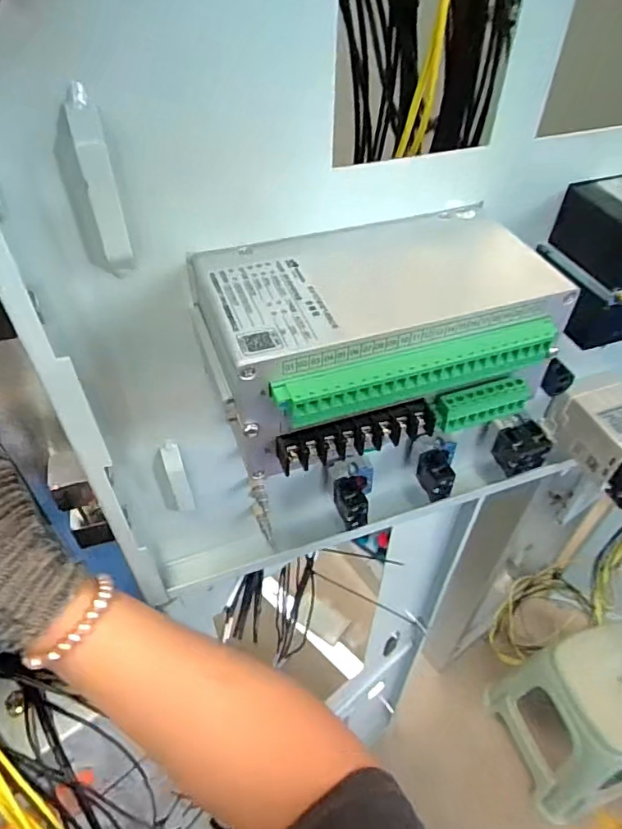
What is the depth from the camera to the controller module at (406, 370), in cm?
24.4
